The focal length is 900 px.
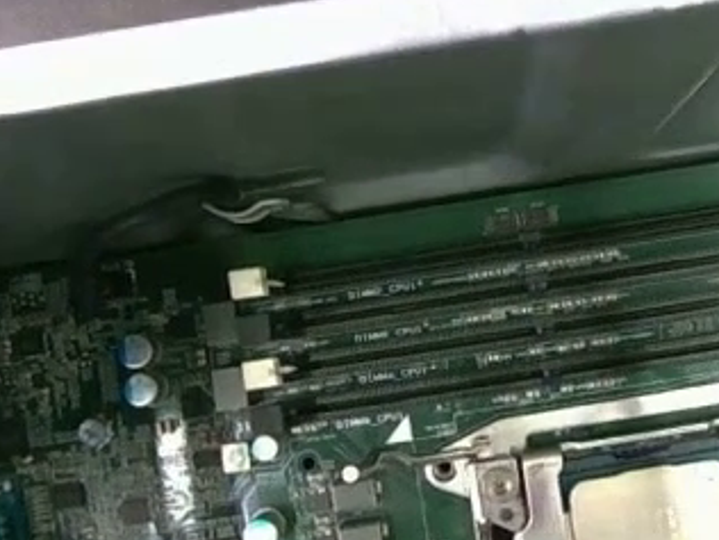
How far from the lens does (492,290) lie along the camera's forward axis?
0.703ft

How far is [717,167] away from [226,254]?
0.121m

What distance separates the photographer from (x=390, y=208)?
0.211 meters

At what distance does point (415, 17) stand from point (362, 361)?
5.97 inches

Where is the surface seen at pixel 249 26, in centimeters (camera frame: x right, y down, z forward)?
(-0.8, -1.9, 7.3)

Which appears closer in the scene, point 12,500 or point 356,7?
point 356,7

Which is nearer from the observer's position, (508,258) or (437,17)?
(437,17)

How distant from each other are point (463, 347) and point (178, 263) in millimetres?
72

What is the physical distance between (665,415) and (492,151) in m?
0.077

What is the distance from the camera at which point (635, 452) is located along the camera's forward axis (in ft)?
0.670

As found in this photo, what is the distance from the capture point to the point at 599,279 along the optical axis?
21.1 cm

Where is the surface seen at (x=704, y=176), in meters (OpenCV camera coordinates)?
(0.083, -0.023, 0.209)

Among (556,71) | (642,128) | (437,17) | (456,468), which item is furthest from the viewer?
(456,468)

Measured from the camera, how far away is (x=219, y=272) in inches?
8.84

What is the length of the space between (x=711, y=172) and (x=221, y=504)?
0.468 feet

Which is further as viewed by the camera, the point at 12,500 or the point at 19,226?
the point at 12,500

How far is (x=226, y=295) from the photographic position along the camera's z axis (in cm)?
22.3

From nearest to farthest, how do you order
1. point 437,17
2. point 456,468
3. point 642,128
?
point 437,17 → point 642,128 → point 456,468

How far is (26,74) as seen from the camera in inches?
2.95

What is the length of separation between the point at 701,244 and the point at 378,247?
78 mm

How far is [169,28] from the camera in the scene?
0.073 meters

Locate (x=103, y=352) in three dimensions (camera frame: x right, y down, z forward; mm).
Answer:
(-61, 20, 228)

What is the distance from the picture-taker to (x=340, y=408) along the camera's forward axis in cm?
21.8
